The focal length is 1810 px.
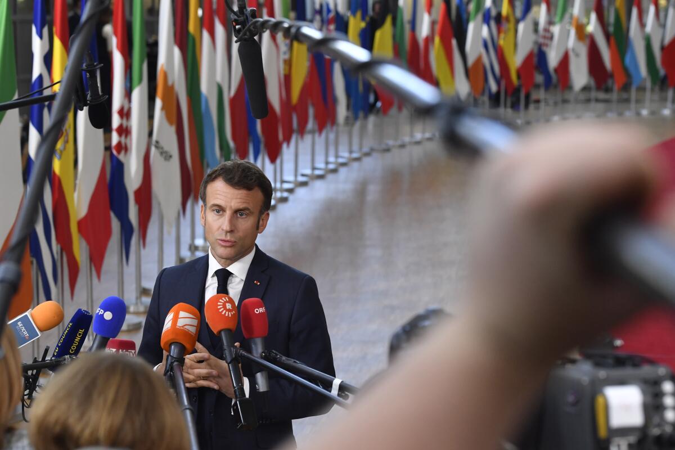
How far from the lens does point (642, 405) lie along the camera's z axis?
1.94 metres

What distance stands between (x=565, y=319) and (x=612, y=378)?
1.44m

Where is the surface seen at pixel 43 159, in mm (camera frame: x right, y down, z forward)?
(-304, -68, 1872)

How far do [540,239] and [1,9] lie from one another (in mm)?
10275

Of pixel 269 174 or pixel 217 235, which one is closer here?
pixel 217 235

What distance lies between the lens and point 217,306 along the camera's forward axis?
4578 mm

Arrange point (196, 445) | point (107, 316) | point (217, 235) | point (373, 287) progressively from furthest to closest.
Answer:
1. point (373, 287)
2. point (217, 235)
3. point (107, 316)
4. point (196, 445)

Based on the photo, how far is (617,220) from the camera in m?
0.62

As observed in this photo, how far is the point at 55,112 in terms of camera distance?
1.99 m

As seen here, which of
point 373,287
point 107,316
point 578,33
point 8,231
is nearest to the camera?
point 107,316

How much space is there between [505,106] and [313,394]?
1236 inches

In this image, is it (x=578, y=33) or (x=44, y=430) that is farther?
(x=578, y=33)

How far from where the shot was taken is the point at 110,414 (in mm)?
2084

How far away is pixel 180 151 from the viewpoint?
48.4 feet

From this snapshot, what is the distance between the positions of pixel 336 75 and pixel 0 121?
45.9ft

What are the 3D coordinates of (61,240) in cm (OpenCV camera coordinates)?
(-178, 10, 1168)

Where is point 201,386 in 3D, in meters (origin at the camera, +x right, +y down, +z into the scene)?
(-0.41, 0.49, 5.43)

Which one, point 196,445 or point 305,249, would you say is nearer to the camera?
point 196,445

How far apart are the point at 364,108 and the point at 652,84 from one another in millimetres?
8485

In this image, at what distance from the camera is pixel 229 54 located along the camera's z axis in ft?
64.2

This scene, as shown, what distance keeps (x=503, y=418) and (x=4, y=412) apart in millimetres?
1345

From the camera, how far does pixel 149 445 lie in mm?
2152

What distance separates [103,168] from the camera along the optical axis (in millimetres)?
12461
